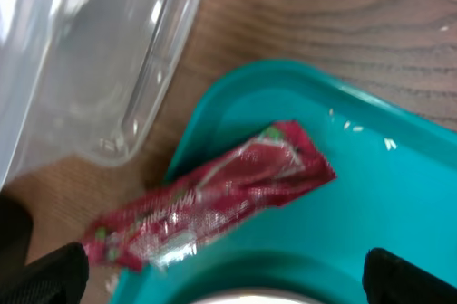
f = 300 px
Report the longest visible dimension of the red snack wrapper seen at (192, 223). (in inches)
5.3 in
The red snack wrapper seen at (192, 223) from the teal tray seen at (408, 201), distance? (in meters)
0.126 m
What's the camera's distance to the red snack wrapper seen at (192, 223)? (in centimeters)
17.4 cm
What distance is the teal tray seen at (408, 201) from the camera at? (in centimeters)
16.9 cm
